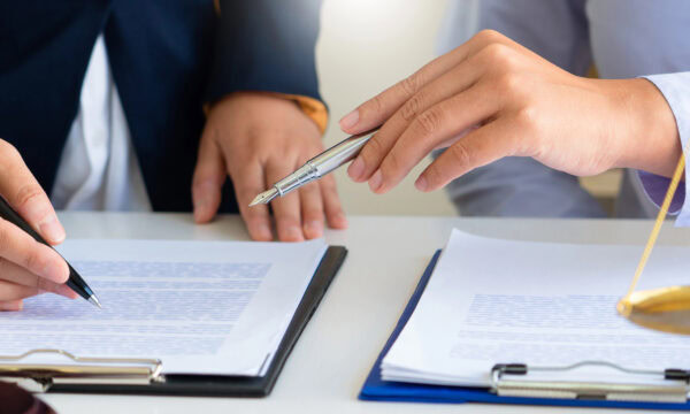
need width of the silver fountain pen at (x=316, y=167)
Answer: 11 mm.
